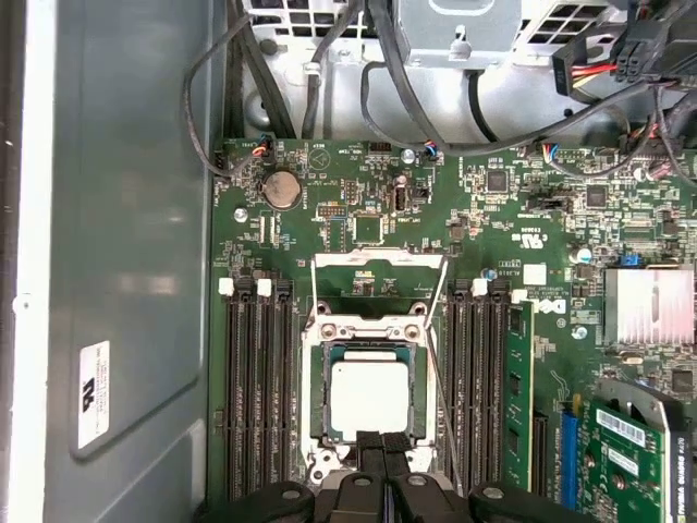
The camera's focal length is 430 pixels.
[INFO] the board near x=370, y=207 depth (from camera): 0.247 metres
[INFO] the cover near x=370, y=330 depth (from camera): 0.238 metres
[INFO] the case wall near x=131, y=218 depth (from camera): 0.157 metres
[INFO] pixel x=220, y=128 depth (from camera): 0.257 metres
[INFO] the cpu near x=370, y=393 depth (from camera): 0.236 metres
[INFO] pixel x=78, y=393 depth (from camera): 0.126 metres
